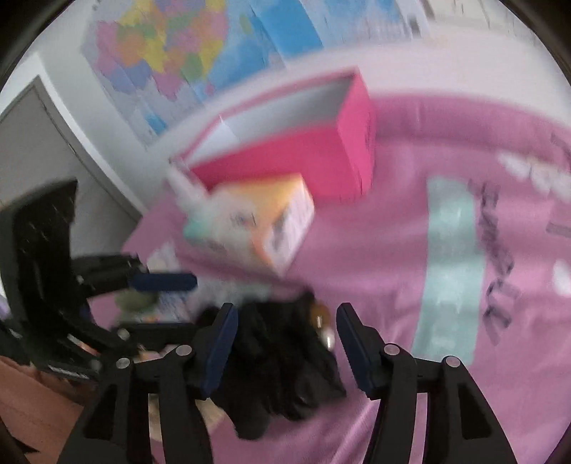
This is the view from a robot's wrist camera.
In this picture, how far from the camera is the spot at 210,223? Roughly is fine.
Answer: 208 millimetres
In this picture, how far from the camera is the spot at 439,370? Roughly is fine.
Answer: 61 millimetres
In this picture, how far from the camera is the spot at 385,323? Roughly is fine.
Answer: 135 millimetres
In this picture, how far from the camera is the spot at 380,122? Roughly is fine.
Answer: 268 millimetres
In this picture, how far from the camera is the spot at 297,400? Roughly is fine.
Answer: 100 millimetres
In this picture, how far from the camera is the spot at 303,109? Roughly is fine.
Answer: 304 millimetres
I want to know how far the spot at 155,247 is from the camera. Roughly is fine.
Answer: 369 millimetres
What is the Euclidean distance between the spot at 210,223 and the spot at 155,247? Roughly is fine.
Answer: 241 millimetres
